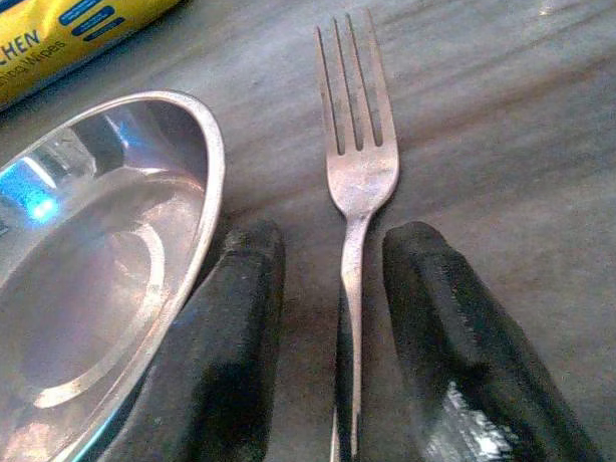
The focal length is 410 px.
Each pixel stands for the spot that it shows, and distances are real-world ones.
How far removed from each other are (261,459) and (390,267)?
0.05 m

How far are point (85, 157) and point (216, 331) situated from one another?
0.14 m

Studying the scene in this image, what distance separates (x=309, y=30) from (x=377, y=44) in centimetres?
4.7

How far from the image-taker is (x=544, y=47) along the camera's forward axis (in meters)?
0.12

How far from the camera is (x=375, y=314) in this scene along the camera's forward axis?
94 millimetres

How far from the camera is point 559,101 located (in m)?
0.11

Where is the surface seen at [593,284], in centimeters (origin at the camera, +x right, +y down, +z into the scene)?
(5.7, 1.1, 8.0)

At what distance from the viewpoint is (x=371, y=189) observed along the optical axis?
0.12 meters

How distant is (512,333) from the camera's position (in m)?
0.07

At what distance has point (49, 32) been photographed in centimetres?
26.1

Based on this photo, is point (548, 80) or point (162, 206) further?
point (162, 206)

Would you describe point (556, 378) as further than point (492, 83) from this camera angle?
No

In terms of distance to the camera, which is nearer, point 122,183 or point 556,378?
point 556,378

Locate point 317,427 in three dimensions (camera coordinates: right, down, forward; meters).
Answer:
(0.002, 0.042, 0.086)

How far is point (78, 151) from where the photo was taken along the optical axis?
0.17 metres

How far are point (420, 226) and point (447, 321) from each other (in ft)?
0.13

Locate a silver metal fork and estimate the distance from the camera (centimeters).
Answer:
(355, 182), 12.1 centimeters

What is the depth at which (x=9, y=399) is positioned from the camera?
0.14 meters
